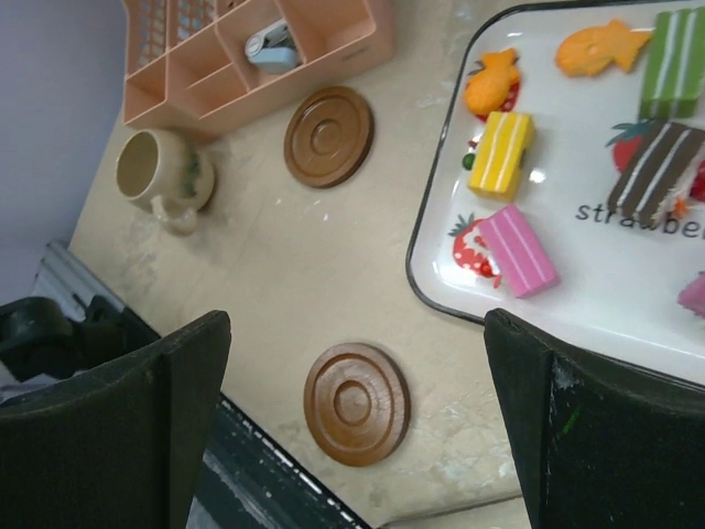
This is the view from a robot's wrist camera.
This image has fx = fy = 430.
Identify the tan mug and give its position relative to the camera as x, y, z in centimeters, using the axes x right, y down, z forward.
(-21.7, -10.5, 48.0)
